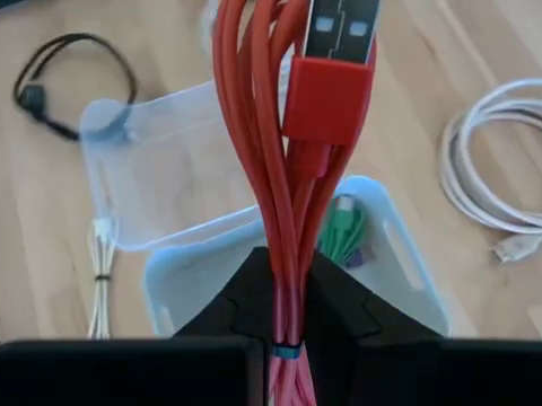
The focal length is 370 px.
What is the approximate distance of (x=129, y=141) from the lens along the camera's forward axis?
14.98 inches

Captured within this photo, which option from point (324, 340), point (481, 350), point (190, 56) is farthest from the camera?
point (190, 56)

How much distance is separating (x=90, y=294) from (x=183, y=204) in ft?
0.40

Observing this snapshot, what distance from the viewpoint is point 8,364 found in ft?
0.11

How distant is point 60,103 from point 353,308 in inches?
17.00

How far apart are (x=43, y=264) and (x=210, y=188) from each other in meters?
0.18

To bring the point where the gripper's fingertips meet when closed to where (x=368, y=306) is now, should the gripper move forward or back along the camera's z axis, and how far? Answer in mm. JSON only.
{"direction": "back", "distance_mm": 38}

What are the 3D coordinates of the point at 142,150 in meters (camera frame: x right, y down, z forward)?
(-0.134, -0.055, 0.377)

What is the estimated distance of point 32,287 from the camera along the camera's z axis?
344 millimetres

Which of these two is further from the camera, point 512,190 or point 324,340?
point 512,190

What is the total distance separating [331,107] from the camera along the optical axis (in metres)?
0.08

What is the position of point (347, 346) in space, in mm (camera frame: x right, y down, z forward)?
(13, 25, 65)

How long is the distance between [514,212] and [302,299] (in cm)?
32.2

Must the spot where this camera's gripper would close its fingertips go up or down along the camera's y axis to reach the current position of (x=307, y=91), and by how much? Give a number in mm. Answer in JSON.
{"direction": "up", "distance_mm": 42}

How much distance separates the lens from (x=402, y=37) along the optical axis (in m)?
0.40

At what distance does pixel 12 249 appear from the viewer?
0.35 m

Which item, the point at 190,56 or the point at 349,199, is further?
the point at 190,56

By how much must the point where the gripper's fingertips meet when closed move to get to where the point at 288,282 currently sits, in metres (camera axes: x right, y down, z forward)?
(-0.001, 0.001, -0.020)

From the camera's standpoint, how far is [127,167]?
0.37 meters

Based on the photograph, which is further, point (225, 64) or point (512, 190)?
point (512, 190)

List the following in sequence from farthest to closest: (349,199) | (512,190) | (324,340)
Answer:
(512,190), (349,199), (324,340)

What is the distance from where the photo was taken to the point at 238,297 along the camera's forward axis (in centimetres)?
7.3

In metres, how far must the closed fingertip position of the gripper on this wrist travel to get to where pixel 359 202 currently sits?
0.22

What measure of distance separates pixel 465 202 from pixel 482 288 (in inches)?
3.10

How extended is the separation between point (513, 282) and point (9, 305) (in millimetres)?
469

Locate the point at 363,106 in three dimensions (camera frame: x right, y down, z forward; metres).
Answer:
(0.020, -0.021, 0.080)

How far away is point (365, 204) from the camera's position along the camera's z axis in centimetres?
30.8
